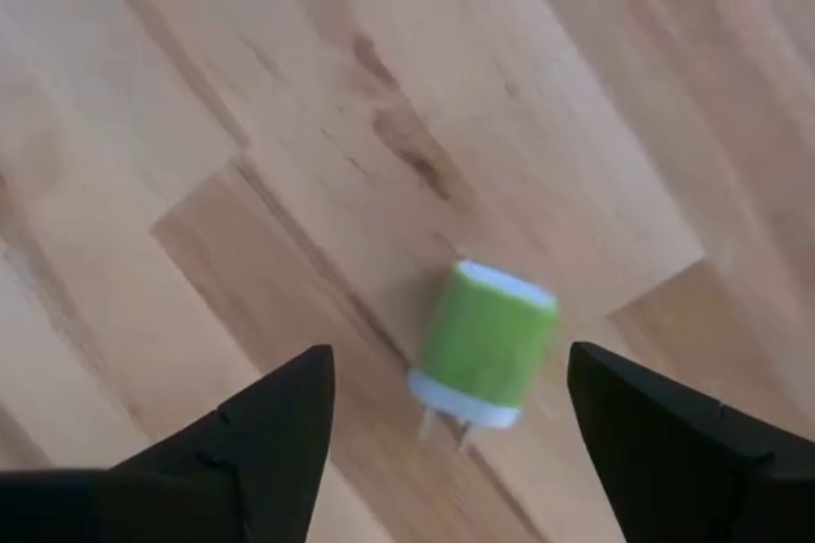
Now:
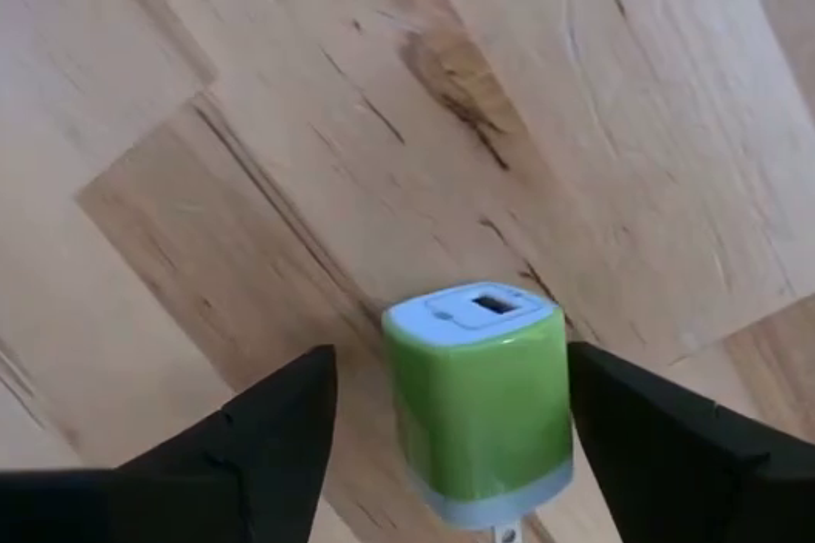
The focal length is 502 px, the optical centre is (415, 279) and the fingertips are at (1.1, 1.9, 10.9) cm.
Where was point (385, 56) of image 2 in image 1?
[361, 127]
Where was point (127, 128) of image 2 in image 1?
[188, 179]
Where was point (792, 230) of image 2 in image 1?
[648, 234]
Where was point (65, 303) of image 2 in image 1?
[137, 307]
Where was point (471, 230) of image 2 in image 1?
[425, 241]
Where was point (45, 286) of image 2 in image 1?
[124, 294]
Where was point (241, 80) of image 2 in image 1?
[266, 145]
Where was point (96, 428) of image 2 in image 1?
[153, 404]
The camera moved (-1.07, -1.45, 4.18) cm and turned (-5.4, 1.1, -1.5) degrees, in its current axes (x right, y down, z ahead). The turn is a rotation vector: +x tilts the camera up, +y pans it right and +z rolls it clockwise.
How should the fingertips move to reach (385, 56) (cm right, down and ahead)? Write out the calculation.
Match in image 1: (361, 127)
Lens distortion: small
With the camera's turn undone = (361, 127) rotated by (5.4, -1.1, 1.5) degrees = (354, 72)
Parallax in x = 354 − 385 = -31 px
Pixels from centre = 354 − 415 = -61 px
Depth = (focal length × move right − pixels from centre × move ahead) / parallax = (502 × (-1.07) − (-61) × 4.18) / (-31) = (-537.14 − (-254.98)) / (-31) = -282.16 / (-31) = 9.1 cm
Right of the camera = (x − centre x) × depth / focal length = (385 − 415) × 9.1 / 502 = -0.5 cm
Down from the camera = (y − centre y) × depth / focal length = (56 − 279) × 9.1 / 502 = -4.0 cm
Offset = (right, down, depth) − fingertips = (-0.5, -4.0, 9.1) − (1.1, 1.9, 10.9) = (-1.6, -5.9, -1.8) cm
Between the fingers? no
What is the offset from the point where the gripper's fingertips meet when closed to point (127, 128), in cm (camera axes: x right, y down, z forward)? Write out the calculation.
Match in image 1: (188, 179)
Lens distortion: small
With the camera's turn undone = (188, 179) rotated by (5.4, -1.1, 1.5) degrees = (174, 121)
Parallax in x = 174 − 127 = 47 px
Pixels from centre = 174 − 415 = -241 px
Depth = (focal length × move right − pixels from centre × move ahead) / parallax = (502 × (-1.07) − (-241) × 4.18) / 47 = (-537.14 − (-1007.38)) / 47 = 470.24 / 47 = 10.0 cm
Right of the camera = (x − centre x) × depth / focal length = (127 − 415) × 10.0 / 502 = -5.7 cm
Down from the camera = (y − centre y) × depth / focal length = (128 − 279) × 10.0 / 502 = -3.0 cm
Offset = (right, down, depth) − fingertips = (-5.7, -3.0, 10.0) − (1.1, 1.9, 10.9) = (-6.8, -4.9, -0.9) cm
Between the fingers? no
